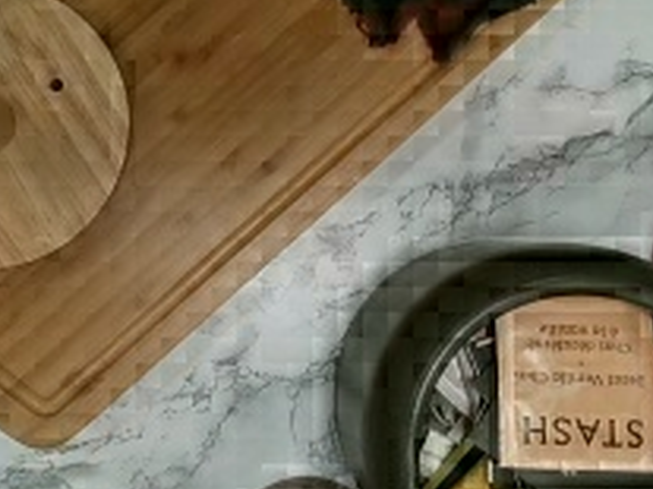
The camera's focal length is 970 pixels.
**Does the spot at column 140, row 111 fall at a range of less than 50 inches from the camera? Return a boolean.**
True

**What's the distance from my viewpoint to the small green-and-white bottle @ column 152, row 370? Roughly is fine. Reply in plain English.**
I'd need a view that shows the small green-and-white bottle, and this one doesn't.

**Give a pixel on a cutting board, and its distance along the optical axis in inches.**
column 219, row 70, 19 inches

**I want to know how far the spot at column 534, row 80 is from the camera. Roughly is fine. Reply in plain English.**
The spot at column 534, row 80 is at a depth of 21 inches.

